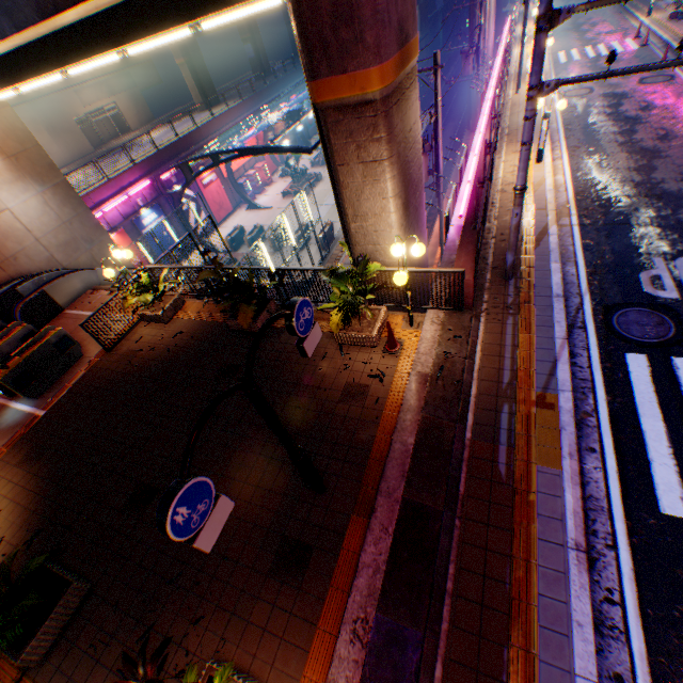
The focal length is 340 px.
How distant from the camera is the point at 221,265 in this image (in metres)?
8.22

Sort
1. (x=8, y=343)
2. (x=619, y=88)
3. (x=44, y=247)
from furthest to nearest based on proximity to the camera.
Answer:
(x=619, y=88) → (x=44, y=247) → (x=8, y=343)

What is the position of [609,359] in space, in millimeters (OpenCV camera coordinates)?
(5456, 358, 6941)

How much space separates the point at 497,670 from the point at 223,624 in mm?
3726

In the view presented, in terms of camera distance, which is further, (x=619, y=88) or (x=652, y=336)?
(x=619, y=88)

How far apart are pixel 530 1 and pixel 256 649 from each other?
217 ft

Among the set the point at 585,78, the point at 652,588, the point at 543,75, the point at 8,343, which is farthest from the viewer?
the point at 543,75

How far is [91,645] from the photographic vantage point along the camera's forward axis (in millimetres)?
5195

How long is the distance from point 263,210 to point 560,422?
31111 mm

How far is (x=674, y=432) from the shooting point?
574cm

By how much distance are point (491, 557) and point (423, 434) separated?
6.76ft

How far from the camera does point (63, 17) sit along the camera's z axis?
6.62 metres

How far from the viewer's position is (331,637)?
15.1 feet

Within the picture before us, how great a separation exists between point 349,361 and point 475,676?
5.46 metres

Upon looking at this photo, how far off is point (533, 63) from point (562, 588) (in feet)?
26.6

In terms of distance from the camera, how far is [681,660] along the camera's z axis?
4.05m

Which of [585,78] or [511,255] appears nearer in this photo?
[585,78]

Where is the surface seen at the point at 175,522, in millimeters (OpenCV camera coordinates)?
(-1464, 1596, 3014)

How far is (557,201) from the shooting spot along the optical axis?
37.0 ft

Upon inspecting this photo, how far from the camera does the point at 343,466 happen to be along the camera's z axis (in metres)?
6.24

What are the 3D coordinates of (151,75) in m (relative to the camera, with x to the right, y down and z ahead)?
(-25.31, -35.38, 45.38)

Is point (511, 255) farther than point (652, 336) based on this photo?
Yes

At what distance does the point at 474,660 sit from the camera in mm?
4285
